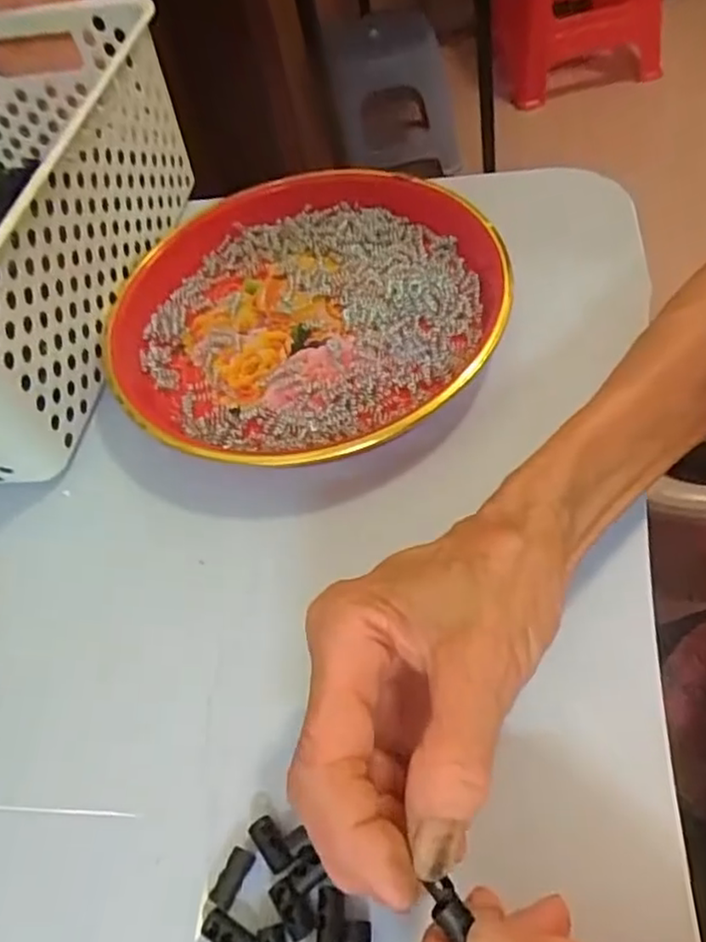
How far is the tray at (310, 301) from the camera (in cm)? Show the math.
Opposite edges: (110, 318), (507, 318)
Actual span: about 22.6 cm
Apparent span = 507 - 110 = 397 px
Focal length: about 680 px
Distance = focal length * actual span / apparent span = 680 * 22.6 / 397 = 38.7 cm
